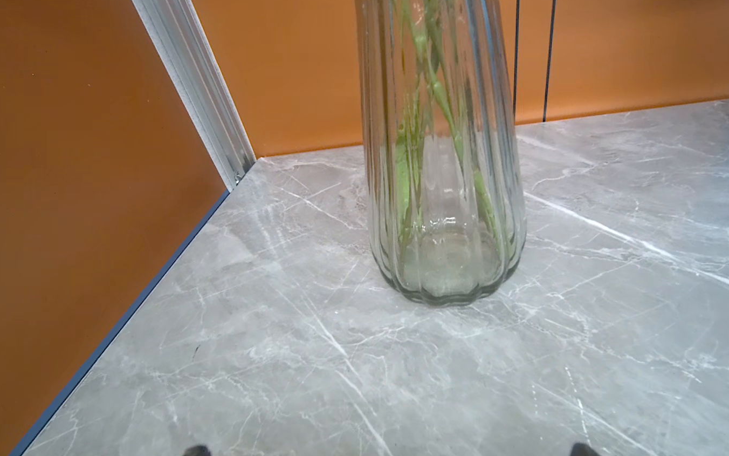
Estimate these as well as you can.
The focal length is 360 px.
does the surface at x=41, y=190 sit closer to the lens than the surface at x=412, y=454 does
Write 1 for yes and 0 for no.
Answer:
0
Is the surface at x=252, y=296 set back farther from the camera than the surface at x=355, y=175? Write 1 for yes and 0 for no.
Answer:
0
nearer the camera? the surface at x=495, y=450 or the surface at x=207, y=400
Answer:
The surface at x=495, y=450
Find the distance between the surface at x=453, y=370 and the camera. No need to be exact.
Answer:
Approximately 20 cm
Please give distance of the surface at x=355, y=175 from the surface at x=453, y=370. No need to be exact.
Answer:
Approximately 25 cm
